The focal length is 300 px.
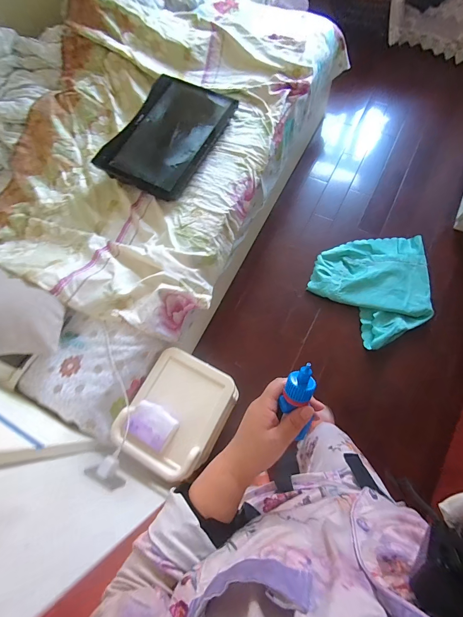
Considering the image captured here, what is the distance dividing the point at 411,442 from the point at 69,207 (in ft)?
5.438

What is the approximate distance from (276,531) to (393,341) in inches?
47.84

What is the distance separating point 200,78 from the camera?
54.69 inches

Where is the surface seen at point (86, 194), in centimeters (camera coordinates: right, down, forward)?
(-57.8, -45.6, 118.7)

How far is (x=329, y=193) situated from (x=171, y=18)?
1.137 meters

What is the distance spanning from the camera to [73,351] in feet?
3.080

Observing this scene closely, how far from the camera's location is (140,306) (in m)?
0.952

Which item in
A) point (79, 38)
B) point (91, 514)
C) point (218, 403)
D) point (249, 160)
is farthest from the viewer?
point (79, 38)

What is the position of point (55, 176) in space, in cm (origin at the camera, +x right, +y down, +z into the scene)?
(-73.1, -54.8, 123.6)

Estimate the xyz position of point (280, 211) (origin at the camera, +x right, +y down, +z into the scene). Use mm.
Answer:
(268, -533, 1638)

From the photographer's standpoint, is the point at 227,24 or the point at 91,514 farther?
the point at 227,24

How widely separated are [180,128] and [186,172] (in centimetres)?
18.8

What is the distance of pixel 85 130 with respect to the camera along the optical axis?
1.288 m

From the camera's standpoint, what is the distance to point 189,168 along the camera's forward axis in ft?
3.681

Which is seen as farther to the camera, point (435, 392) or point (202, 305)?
point (435, 392)

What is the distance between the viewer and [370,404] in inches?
48.75

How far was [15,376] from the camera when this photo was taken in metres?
0.913

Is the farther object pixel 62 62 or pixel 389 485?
pixel 62 62

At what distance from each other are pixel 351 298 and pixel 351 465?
0.889 metres

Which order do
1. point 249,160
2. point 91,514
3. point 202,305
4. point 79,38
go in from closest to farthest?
point 91,514 → point 202,305 → point 249,160 → point 79,38

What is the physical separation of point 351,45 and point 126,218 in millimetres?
2139

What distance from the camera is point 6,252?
1129 millimetres

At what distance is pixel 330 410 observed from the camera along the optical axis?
1.215 metres
